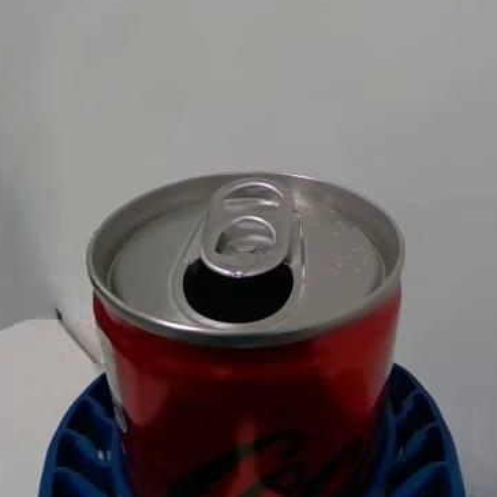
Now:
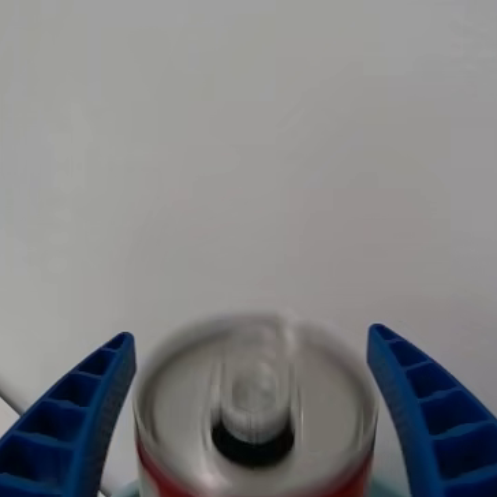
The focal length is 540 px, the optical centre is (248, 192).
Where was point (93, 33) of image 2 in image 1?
[214, 90]
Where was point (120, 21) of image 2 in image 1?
[234, 84]
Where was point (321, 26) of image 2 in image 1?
[369, 98]
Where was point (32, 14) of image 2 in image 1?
[170, 73]
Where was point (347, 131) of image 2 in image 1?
[384, 171]
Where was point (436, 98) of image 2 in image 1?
[440, 152]
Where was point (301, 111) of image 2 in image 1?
[354, 155]
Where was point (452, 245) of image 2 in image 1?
[451, 255]
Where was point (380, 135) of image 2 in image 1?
[405, 175]
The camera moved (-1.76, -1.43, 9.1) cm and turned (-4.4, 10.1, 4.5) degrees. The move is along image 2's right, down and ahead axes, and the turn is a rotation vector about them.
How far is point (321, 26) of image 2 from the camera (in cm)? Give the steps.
Match in image 1: (369, 98)
Lens distortion: small
Corrected for the turn = (369, 98) rotated by (4.4, -10.1, -4.5) degrees = (264, 52)
Shift in x = 264 − 321 = -57 px
Pixels from centre = 264 − 248 = 16 px
Depth = (focal length × move right − pixels from centre × move ahead) / shift = (540 × (-1.76) − 16 × 9.1) / (-57) = (-950.4 − 145.6) / (-57) = -1096 / (-57) = 19.2 cm
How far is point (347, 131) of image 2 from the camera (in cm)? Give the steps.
Match in image 1: (384, 171)
Lens distortion: small
Corrected for the turn = (384, 171) rotated by (4.4, -10.1, -4.5) degrees = (283, 124)
Shift in x = 283 − 347 = -64 px
Pixels from centre = 283 − 248 = 35 px
Depth = (focal length × move right − pixels from centre × move ahead) / shift = (540 × (-1.76) − 35 × 9.1) / (-64) = (-950.4 − 318.5) / (-64) = -1268.9 / (-64) = 19.8 cm
